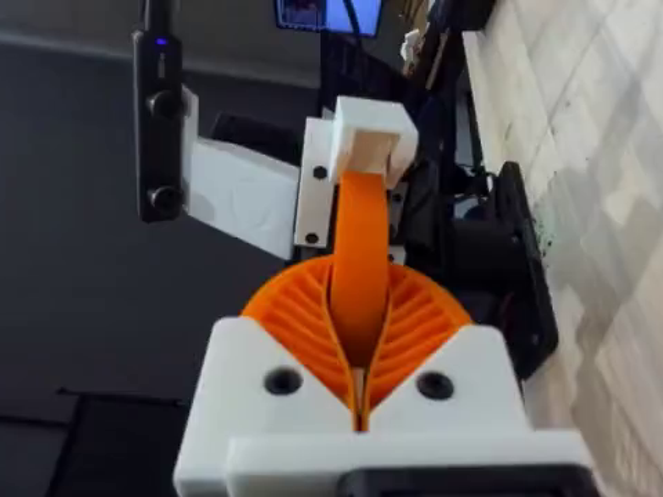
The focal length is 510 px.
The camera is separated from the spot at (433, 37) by 1.5 m.
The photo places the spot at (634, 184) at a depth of 0.3 m.
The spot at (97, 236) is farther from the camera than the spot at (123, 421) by 1.0 m.
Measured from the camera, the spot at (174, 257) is 2.8 m away.
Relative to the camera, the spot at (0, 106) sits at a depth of 3.3 m.
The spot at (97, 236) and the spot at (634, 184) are 2.9 m apart.
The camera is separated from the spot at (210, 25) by 3.6 m.
